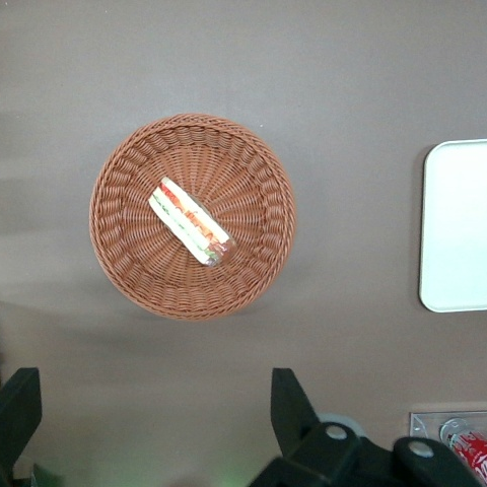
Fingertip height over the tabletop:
460 millimetres
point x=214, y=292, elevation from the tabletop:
28 millimetres
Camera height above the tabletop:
613 millimetres
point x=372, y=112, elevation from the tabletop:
0 millimetres
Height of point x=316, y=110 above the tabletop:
0 millimetres
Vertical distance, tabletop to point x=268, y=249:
33 millimetres
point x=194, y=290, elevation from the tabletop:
21 millimetres
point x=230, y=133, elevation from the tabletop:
57 millimetres
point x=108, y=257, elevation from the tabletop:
48 millimetres
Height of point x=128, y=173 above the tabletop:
20 millimetres
